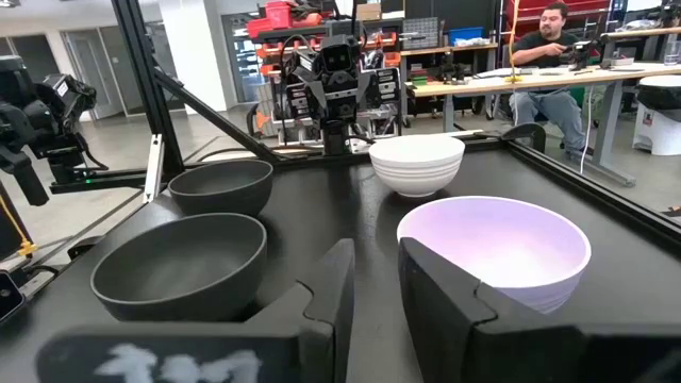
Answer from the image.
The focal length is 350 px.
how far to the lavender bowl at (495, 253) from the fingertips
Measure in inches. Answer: around 10.6 inches
